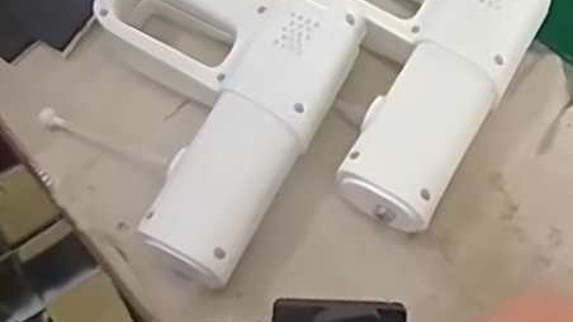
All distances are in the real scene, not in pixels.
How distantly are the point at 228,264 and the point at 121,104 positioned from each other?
0.575 feet

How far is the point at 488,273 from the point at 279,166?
5.92 inches

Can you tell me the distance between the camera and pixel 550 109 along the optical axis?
0.528m

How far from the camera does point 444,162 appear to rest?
1.584 feet

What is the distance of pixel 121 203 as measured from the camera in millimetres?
528

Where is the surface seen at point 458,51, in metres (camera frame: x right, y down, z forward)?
(0.113, -0.072, 0.497)

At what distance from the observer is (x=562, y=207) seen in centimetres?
50.3

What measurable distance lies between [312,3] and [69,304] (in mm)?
771

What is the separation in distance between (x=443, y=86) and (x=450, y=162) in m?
0.050

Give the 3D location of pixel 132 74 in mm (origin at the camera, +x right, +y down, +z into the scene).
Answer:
(-120, -68, 584)

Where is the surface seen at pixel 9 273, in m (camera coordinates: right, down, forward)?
(-0.428, 0.173, 1.170)

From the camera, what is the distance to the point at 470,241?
0.498 meters

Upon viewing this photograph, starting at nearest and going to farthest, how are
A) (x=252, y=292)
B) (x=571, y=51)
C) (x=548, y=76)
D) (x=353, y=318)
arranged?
(x=353, y=318)
(x=252, y=292)
(x=548, y=76)
(x=571, y=51)

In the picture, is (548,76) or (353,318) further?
(548,76)

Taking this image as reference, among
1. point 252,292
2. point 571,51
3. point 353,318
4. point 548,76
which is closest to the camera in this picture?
point 353,318

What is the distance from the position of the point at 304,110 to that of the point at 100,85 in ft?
0.593

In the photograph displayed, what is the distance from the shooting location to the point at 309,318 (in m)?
0.392

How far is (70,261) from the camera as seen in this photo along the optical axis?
4.026 feet

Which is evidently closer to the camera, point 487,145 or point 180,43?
point 487,145

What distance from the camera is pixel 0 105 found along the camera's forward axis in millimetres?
549

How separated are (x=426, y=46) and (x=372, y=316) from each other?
200 millimetres

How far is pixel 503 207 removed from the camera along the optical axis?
507 millimetres
